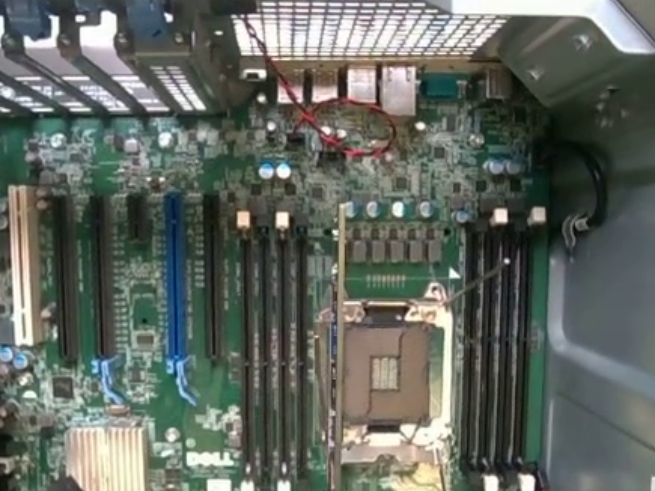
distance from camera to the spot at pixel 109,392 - 31 centimeters.
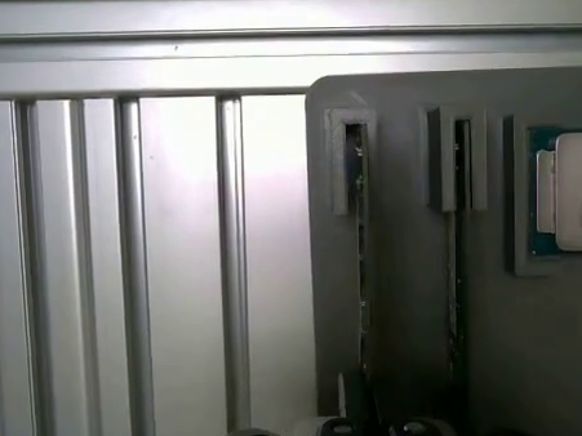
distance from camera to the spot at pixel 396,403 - 20 centimeters.
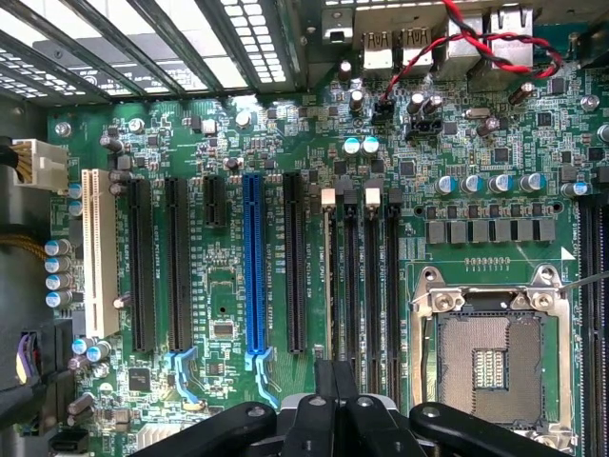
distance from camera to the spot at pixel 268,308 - 20 centimeters.
